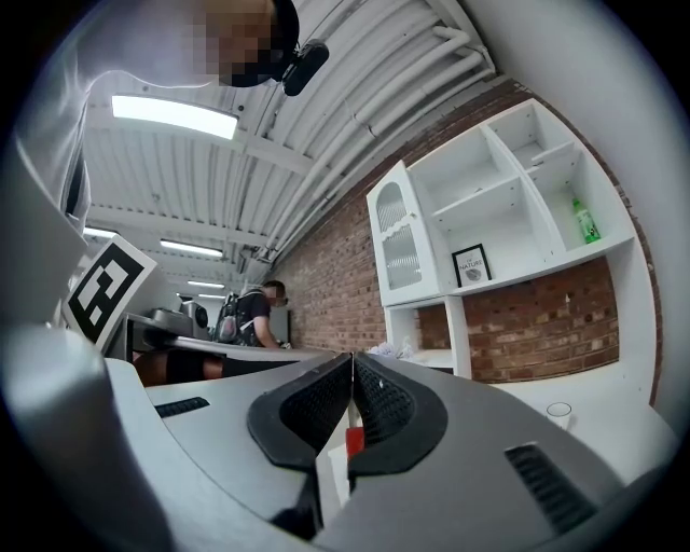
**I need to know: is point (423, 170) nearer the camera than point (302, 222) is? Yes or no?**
Yes.

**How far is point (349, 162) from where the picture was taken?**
1.26 metres.

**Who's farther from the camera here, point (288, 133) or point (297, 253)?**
Point (297, 253).

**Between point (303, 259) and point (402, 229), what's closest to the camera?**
Point (402, 229).

